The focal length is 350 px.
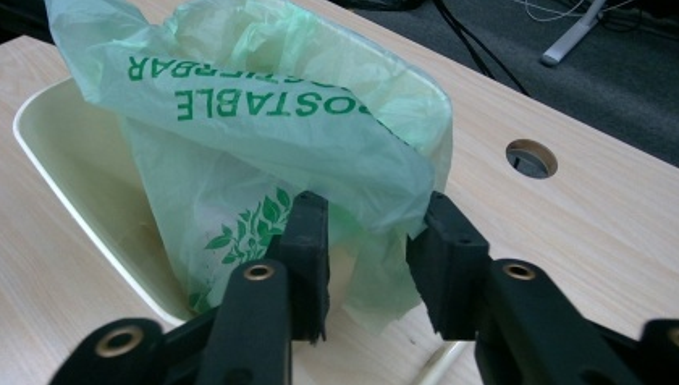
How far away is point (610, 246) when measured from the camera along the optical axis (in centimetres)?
29.4

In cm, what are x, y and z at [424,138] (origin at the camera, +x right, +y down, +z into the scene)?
(3.6, -2.3, 15.1)

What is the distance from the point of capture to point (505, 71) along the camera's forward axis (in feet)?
4.686

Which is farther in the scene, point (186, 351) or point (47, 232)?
point (47, 232)

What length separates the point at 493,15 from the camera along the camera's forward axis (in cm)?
165.7

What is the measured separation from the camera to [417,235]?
93 millimetres

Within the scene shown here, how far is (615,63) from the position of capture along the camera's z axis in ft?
4.871

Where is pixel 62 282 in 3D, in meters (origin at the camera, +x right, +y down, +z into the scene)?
(-0.206, 0.067, 0.258)

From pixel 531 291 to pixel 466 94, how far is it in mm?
368

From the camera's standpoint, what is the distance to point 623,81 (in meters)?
1.424

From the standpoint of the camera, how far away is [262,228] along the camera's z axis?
0.472ft

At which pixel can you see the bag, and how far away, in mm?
(264, 120), 92 mm

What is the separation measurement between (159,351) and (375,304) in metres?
0.104

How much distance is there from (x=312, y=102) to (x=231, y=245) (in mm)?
95

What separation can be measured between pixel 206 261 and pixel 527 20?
1947 mm

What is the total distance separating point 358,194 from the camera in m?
0.093

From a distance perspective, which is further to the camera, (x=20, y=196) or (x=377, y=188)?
(x=20, y=196)

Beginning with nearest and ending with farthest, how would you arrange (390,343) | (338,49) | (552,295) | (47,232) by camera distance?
1. (552,295)
2. (338,49)
3. (390,343)
4. (47,232)
